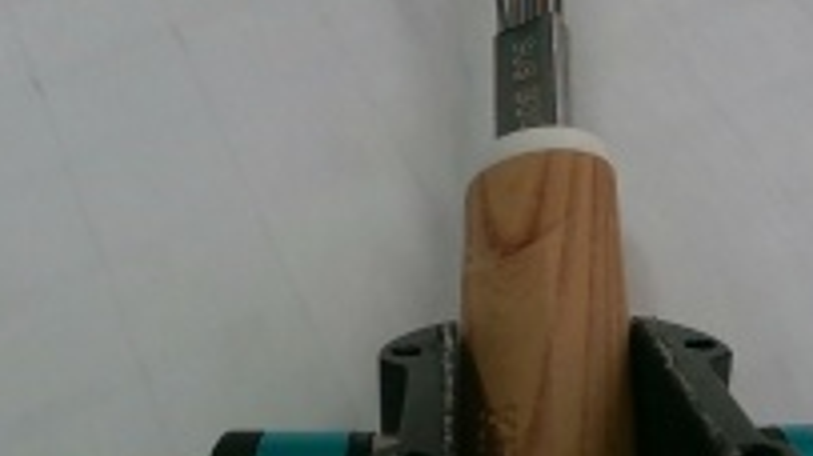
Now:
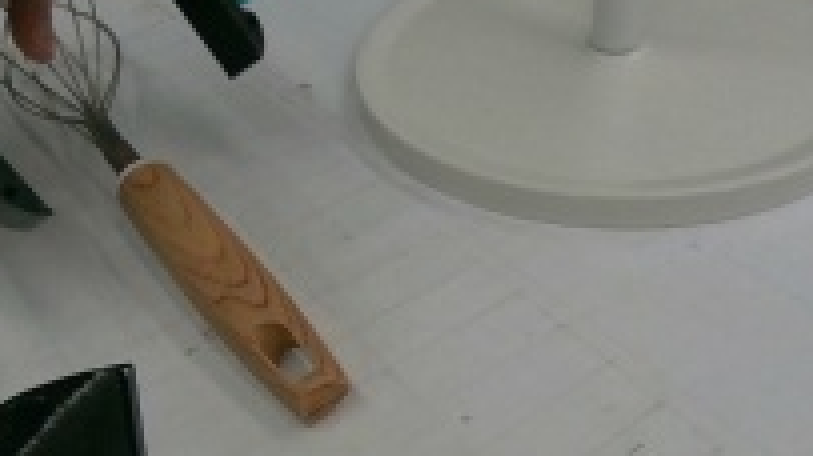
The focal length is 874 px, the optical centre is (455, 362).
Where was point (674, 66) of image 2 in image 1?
out of view
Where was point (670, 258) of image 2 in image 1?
out of view
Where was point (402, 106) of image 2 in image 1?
out of view
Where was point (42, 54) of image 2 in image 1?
moved
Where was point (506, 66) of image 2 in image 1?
out of view
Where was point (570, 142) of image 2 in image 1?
out of view
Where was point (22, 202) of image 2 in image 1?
moved
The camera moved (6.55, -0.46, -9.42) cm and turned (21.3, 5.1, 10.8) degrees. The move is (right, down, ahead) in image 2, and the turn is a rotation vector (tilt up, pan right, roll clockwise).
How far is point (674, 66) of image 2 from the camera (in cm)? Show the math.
In image 1: out of view, so can't triangulate
Depth by eye ≈ 32.9 cm
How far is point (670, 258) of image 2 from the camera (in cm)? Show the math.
In image 1: out of view, so can't triangulate
Depth by eye ≈ 26.9 cm
